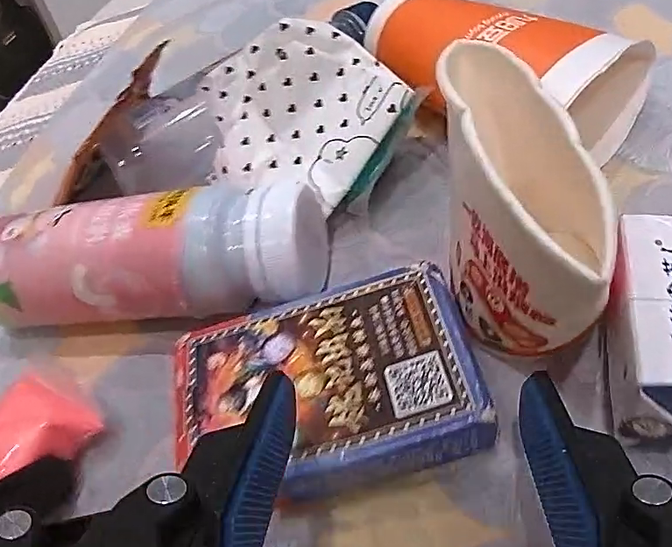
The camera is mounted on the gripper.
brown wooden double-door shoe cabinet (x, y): no brown wooden double-door shoe cabinet in view
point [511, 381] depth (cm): 15
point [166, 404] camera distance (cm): 18
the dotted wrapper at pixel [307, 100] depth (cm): 21
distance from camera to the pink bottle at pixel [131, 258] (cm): 18
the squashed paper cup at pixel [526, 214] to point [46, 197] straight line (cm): 30
